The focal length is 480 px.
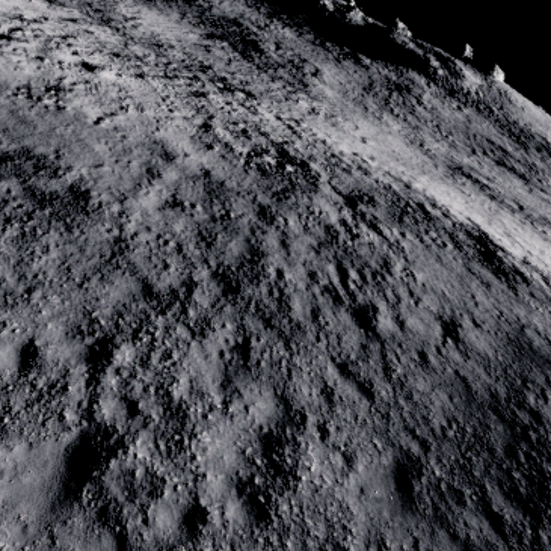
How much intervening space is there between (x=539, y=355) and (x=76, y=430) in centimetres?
1329

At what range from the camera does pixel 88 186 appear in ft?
44.3

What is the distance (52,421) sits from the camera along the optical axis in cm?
742

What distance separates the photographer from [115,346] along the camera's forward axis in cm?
913

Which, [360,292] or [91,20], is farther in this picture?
[91,20]

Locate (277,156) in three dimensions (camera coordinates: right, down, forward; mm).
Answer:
(84, -4953, 22087)

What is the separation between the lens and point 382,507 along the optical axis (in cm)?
811

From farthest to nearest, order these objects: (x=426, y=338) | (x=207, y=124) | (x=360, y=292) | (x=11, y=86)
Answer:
1. (x=207, y=124)
2. (x=11, y=86)
3. (x=360, y=292)
4. (x=426, y=338)

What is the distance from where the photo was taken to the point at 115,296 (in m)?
10.3

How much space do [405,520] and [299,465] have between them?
213 cm

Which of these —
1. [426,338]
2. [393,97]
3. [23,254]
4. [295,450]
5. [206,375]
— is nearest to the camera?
[295,450]

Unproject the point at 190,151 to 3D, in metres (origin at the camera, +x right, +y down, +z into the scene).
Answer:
(-3.00, -4.24, 18.28)

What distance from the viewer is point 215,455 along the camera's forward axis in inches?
311

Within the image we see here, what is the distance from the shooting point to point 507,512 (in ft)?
29.2

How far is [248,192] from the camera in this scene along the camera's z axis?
17108 millimetres

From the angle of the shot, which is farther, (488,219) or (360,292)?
(488,219)

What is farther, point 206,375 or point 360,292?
point 360,292

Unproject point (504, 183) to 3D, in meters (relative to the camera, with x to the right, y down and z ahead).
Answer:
(22.22, -8.50, 48.72)

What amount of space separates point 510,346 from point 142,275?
1086cm

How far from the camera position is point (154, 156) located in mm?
16661

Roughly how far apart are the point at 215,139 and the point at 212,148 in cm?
128

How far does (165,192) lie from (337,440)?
30.0ft

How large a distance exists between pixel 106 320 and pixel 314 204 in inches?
420
